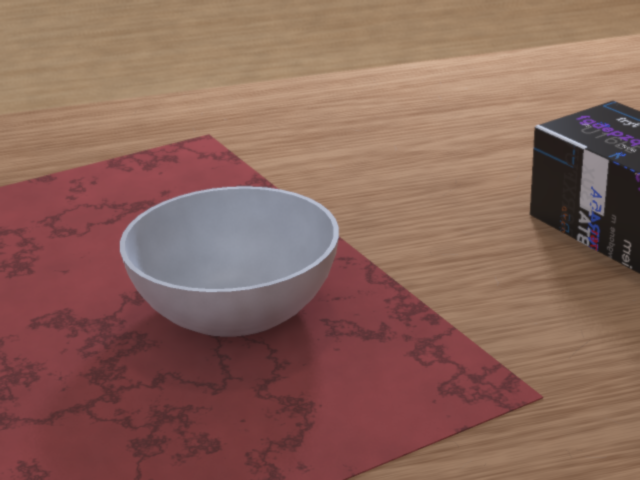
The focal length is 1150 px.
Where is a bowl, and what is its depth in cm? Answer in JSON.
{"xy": [230, 256], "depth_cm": 74.2}
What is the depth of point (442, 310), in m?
0.70
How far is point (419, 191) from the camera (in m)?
0.84
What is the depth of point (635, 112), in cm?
78.5
